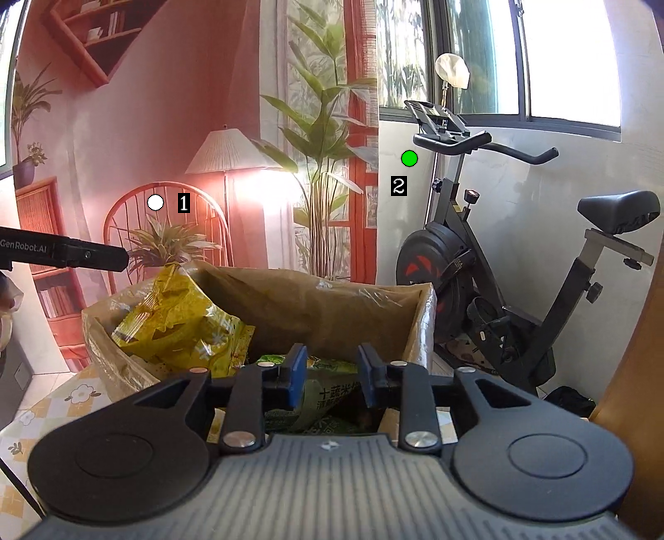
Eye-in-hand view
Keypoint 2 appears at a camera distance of 134.7 cm.
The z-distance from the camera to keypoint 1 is 76.8 cm.
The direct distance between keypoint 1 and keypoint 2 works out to 110.0 cm.
